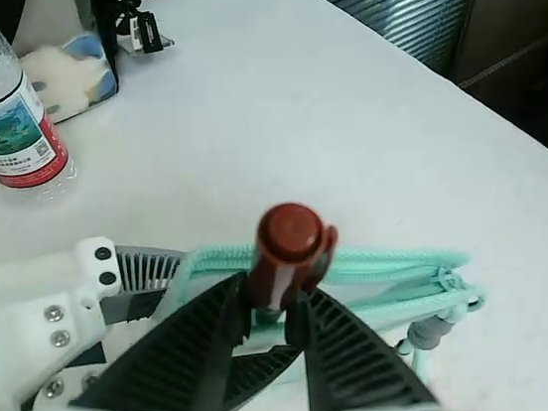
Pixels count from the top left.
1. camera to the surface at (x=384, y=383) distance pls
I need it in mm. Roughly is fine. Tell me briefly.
Its depth is about 90mm.
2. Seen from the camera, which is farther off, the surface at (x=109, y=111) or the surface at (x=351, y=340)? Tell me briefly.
The surface at (x=109, y=111) is more distant.
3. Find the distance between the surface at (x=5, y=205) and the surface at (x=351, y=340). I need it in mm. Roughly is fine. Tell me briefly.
Straight line: 387mm.
